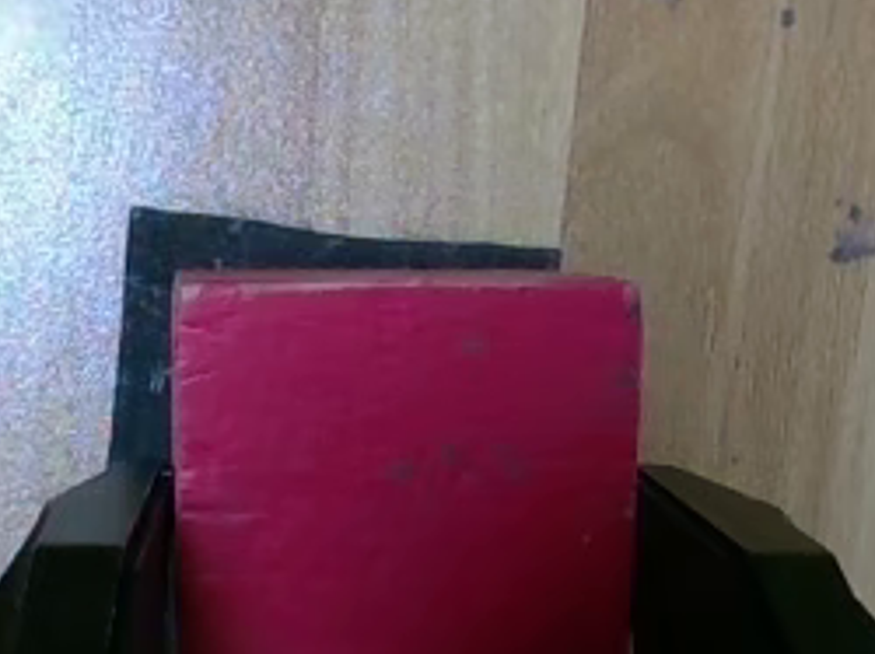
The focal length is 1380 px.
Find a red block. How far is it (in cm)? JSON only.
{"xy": [404, 501], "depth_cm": 11.5}
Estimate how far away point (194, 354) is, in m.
0.114
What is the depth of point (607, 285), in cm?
11.4
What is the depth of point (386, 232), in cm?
15.5
